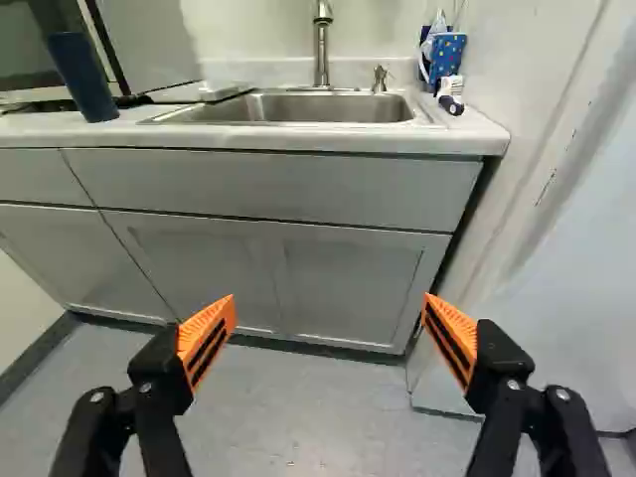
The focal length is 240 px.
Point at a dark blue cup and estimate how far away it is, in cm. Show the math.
Position in the image: (82, 79)
Edge pixels: (65, 83), (100, 67)
Apparent size = √((100 − 65)² + (83 − 67)²) = 38 px
True size ≈ 7.9 cm
Distance from the camera = focal length × true size ÷ apparent size = 240 × 7.9 ÷ 38 = 49.9 cm
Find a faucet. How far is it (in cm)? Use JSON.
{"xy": [323, 45], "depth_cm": 73.1}
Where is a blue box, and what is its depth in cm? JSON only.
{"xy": [447, 59], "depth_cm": 66.0}
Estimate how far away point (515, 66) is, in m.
0.395
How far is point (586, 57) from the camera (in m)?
0.252
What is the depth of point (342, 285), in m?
0.688
